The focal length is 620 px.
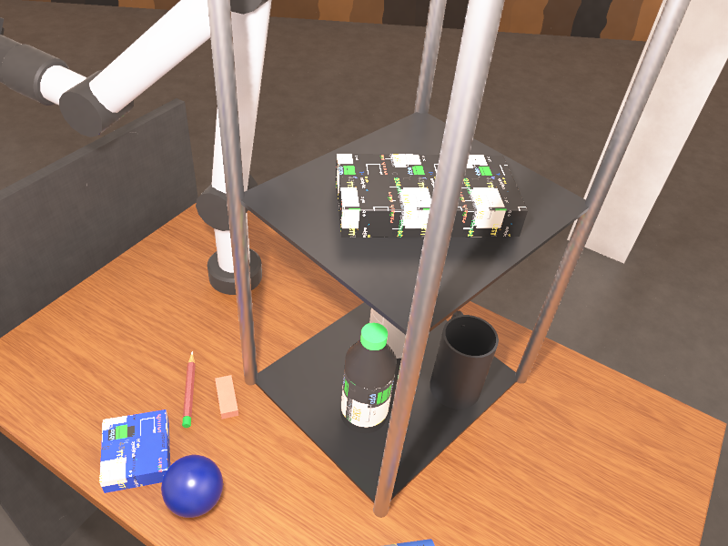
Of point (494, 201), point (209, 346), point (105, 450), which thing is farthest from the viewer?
point (209, 346)

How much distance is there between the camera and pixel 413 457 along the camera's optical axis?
768 mm

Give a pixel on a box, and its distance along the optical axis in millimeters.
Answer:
[406,195], 589 millimeters

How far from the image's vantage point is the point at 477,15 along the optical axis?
31.6 centimetres

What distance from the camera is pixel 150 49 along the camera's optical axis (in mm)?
708

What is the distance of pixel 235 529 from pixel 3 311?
1.760 feet

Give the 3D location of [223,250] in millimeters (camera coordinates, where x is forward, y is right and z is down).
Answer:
(907, -206, -33)

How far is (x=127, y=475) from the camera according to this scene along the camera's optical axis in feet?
2.297

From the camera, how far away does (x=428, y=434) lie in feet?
2.601

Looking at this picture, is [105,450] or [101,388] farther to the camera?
[101,388]

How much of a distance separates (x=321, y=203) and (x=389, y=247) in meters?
0.090

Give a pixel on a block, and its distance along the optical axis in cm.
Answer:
[227, 397], 80.2 cm

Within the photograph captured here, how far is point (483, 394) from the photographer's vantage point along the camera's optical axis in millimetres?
844

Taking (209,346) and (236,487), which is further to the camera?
(209,346)

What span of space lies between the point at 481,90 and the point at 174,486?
53.0 centimetres

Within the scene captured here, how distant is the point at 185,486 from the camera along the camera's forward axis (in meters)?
0.659

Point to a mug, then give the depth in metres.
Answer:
(458, 369), 0.768 metres

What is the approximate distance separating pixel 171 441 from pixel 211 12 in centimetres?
51.2

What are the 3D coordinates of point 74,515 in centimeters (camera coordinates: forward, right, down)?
(134.1, -62.9, 52.6)

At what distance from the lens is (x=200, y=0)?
0.653 m

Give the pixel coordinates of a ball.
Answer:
(192, 486)
